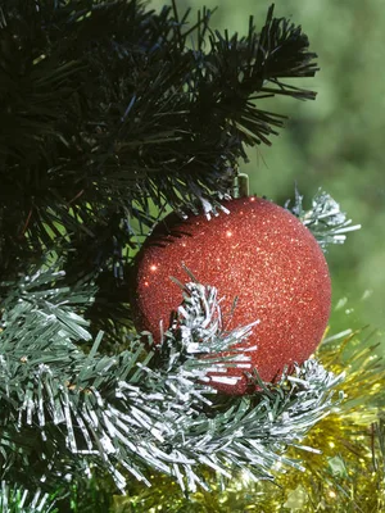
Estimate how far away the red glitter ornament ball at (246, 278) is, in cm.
82.8
